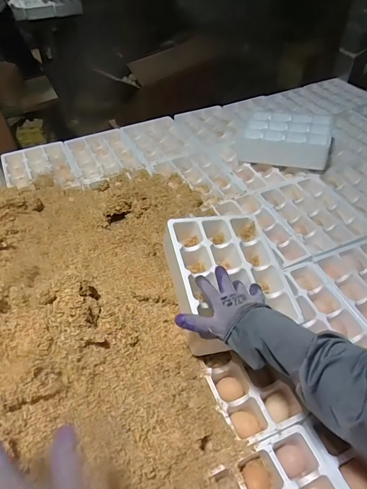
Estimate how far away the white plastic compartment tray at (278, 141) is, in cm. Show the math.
Endpoints: (237, 134), (331, 144)
Real size ≈ 26.9 cm
Size in pixels = √((331 - 237)² + (144 - 134)²) = 95 px
Focal length ≈ 350 px
Distance = focal length × real size / size in pixels = 350 × 26.9 / 95 = 99.1 cm
